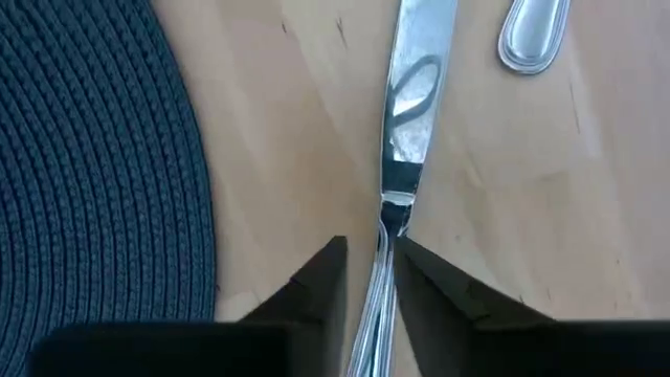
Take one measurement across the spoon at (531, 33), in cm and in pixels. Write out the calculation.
Physical size ≈ 2.1 cm
Edge pixels: (502, 26), (560, 41)
Size in the image = √((560 - 502)² + (41 - 26)²) = 60 px
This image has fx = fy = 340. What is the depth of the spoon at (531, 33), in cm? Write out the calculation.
Distance from the camera = focal length × physical size / size in the image = 340 × 2.1 / 60 = 11.9 cm
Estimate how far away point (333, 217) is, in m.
0.127
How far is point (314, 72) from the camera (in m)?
0.117
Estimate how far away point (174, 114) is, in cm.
12.1
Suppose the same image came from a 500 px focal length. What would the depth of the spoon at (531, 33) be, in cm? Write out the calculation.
Distance from the camera = focal length × physical size / size in the image = 500 × 2.1 / 60 = 17.5 cm
